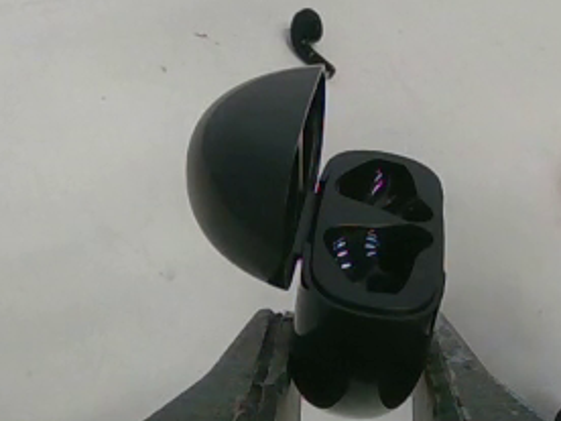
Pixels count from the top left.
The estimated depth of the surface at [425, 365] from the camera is 0.113 m.
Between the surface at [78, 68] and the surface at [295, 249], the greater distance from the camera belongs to the surface at [78, 68].
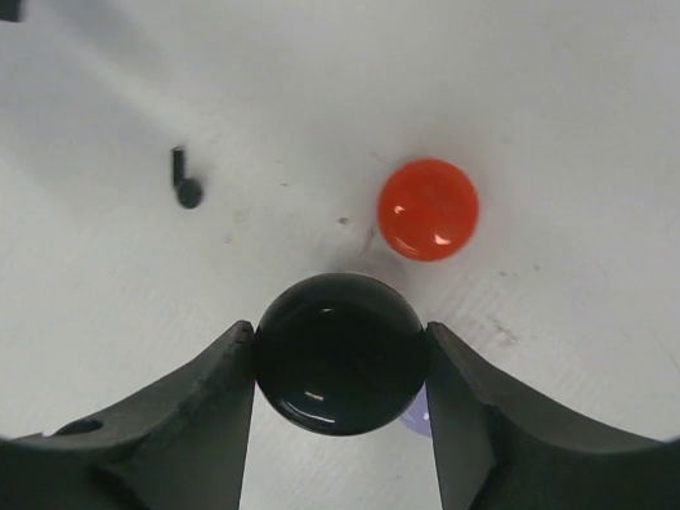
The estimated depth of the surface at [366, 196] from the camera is 0.258 m.
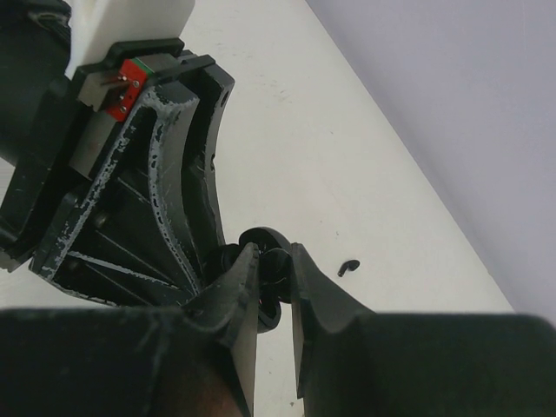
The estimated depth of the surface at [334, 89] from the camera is 0.591 m.
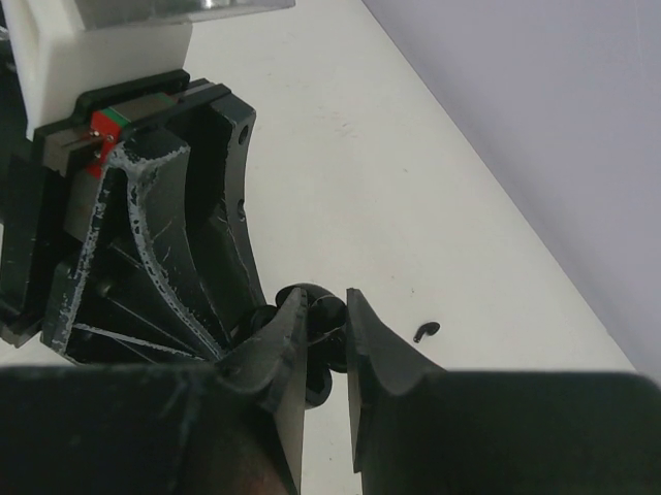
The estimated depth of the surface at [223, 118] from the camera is 0.138 m.
